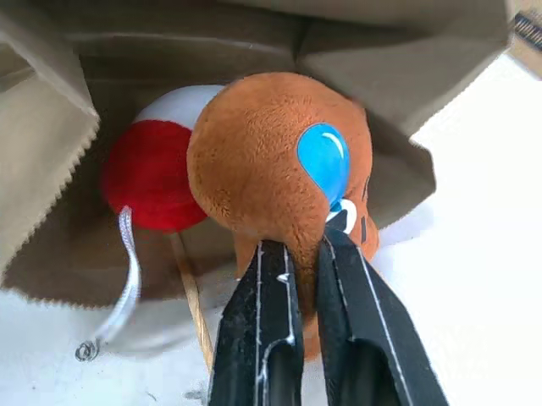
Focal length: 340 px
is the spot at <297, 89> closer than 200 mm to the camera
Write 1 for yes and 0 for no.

1

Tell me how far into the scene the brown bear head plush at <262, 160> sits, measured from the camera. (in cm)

About 8.6 cm

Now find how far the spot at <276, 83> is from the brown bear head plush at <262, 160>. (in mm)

About 28 mm

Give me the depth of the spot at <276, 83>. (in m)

About 0.098 m

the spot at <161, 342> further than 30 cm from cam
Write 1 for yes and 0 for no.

0

